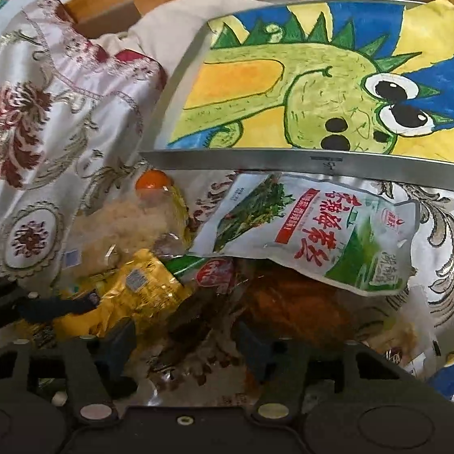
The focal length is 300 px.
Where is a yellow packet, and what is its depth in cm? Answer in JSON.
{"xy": [144, 293], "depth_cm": 19.9}
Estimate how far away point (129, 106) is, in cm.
30.9
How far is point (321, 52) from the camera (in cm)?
25.3
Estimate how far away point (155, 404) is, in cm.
17.6
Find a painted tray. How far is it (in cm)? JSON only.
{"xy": [371, 88], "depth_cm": 20.8}
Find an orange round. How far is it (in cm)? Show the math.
Pixel: (151, 178)
Endpoints: (137, 180), (169, 178)
Apparent size = √((169 − 137)² + (180 − 178)²) = 32 px
Physical size ≈ 3.0 cm
Depth = focal length × physical size / apparent size = 300 × 3.0 / 32 = 28.1 cm
